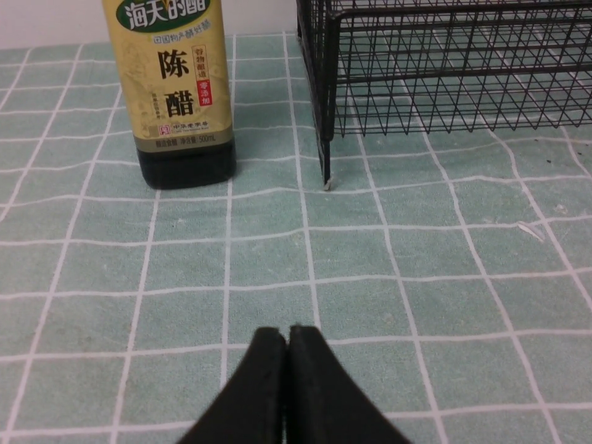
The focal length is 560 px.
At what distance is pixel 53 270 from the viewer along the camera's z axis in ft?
1.038

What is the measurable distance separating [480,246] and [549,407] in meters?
0.105

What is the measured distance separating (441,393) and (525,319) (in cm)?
6.8

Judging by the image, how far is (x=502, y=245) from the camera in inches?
13.26

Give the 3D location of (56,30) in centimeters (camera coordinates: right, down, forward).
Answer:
(-23.3, -18.7, 53.9)

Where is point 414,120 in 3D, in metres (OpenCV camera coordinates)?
(0.094, -0.081, 0.450)

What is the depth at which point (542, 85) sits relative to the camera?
502mm

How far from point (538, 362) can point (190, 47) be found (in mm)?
243

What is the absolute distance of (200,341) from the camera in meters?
0.279

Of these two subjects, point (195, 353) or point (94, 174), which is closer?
point (195, 353)

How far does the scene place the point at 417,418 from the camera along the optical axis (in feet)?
0.821

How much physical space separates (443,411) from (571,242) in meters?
0.150

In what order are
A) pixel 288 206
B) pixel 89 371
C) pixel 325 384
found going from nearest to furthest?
pixel 325 384 → pixel 89 371 → pixel 288 206

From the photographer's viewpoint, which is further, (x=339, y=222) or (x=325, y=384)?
(x=339, y=222)

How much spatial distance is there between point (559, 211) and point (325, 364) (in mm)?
315

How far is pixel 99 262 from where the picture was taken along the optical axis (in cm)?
32.2

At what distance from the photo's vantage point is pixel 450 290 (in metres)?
0.308

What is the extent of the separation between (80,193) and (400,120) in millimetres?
245

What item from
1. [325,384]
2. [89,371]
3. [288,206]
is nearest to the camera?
[325,384]

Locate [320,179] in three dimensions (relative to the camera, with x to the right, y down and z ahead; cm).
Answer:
(1.7, -2.9, 38.2)

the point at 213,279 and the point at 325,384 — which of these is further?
the point at 213,279

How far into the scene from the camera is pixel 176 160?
0.359 meters

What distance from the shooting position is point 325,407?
0.271ft
